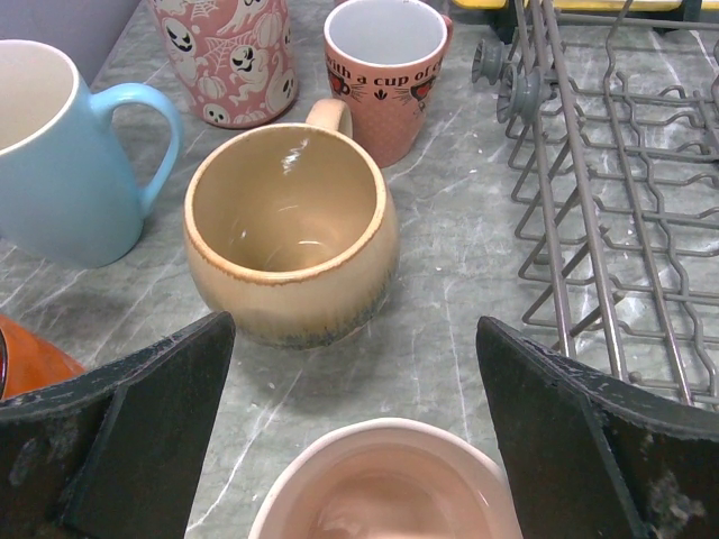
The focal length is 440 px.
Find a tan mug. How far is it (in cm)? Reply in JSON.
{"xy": [291, 230], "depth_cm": 25.5}
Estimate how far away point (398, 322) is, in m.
0.252
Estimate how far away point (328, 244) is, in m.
0.262
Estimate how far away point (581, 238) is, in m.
0.278
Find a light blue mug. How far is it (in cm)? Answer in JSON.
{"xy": [56, 170], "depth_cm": 19.7}
